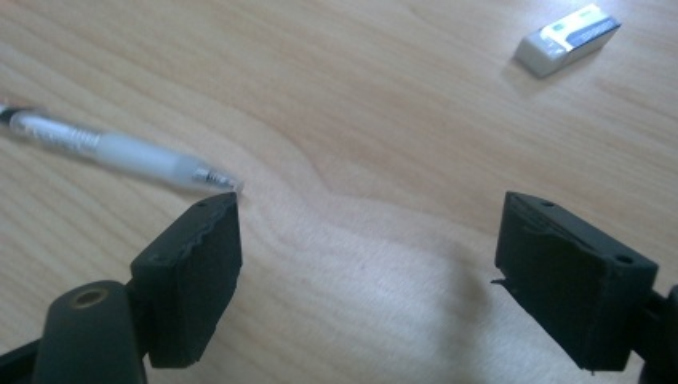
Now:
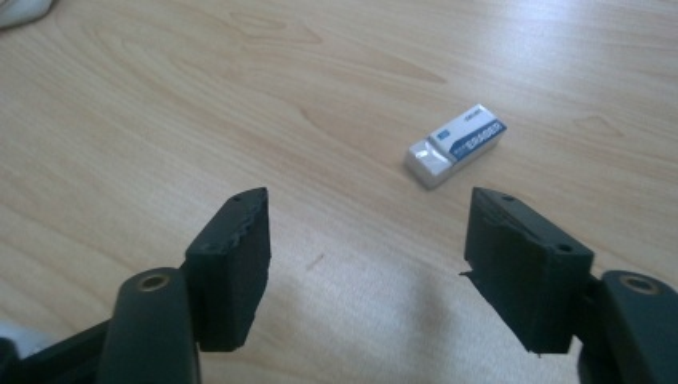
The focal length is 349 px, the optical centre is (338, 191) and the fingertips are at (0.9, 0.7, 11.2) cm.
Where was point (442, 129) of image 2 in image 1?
[557, 23]
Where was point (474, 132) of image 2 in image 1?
[588, 26]
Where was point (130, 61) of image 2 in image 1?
out of view
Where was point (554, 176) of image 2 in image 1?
[663, 76]
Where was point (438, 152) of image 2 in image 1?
[554, 41]
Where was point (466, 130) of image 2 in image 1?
[580, 25]
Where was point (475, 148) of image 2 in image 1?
[590, 40]
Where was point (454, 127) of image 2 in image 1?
[569, 21]
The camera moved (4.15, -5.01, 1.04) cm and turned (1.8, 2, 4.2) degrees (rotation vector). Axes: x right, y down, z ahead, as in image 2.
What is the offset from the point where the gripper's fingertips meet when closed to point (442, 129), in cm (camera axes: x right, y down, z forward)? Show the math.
Same point in image 1: (557, 23)
Lens distortion: small
Without the rotation = (557, 23) rotated by (-1.8, -2, -4.2) degrees = (525, 25)
Parallax in y = 25 - 129 = -104 px
Pixels from centre = 25 - 191 = -166 px
Depth = (focal length * move down - pixels from centre * move ahead) / parallax = (349 * (-5.01) - (-166) * 1.04) / (-104) = (-1748.49 - (-172.64)) / (-104) = -1575.85 / (-104) = 15.2 cm
Right of the camera = (x - centre x) * depth / focal length = (442 - 338) * 15.2 / 349 = 4.5 cm
Down from the camera = (y - centre y) * depth / focal length = (129 - 191) * 15.2 / 349 = -2.7 cm
From the fingertips = (right, down, depth) - fingertips = (4.5, -2.7, 15.2) - (0.9, 0.7, 11.2) = (3.6, -3.4, 4.0) cm
Between the fingers? no
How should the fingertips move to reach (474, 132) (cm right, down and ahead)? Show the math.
Same point in image 1: (588, 26)
Lens distortion: small
Without the rotation = (588, 26) rotated by (-1.8, -2, -4.2) degrees = (555, 26)
Parallax in y = 26 - 132 = -106 px
Pixels from centre = 26 - 191 = -165 px
Depth = (focal length * move down - pixels from centre * move ahead) / parallax = (349 * (-5.01) - (-165) * 1.04) / (-106) = (-1748.49 - (-171.6)) / (-106) = -1576.89 / (-106) = 14.9 cm
Right of the camera = (x - centre x) * depth / focal length = (474 - 338) * 14.9 / 349 = 5.8 cm
Down from the camera = (y - centre y) * depth / focal length = (132 - 191) * 14.9 / 349 = -2.5 cm
From the fingertips = (right, down, depth) - fingertips = (5.8, -2.5, 14.9) - (0.9, 0.7, 11.2) = (4.9, -3.2, 3.7) cm
Between the fingers? no
